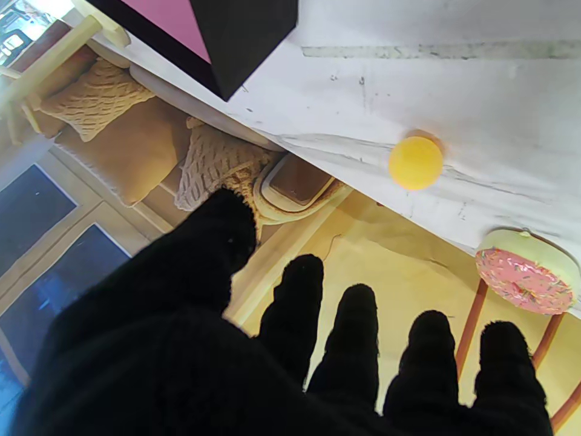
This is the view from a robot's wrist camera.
**What is the true 3D distance from the spot at [130, 51] to the spot at [155, 79]? Give it in inches.**
A straight line from the spot at [130, 51] to the spot at [155, 79] would be 8.8 inches long.

**Depth of the spot at [155, 79] from the viewer? Give it in inches.**
The range from the camera to the spot at [155, 79] is 29.7 inches.

**Is the spot at [580, 61] or the spot at [49, 224] the nearer one?**
The nearer to the camera, of the spot at [580, 61] and the spot at [49, 224], is the spot at [580, 61].

**Distance, the spot at [580, 61] to the spot at [49, 224]? Give it in inches.**
As the crow flies, the spot at [580, 61] to the spot at [49, 224] is 30.7 inches.

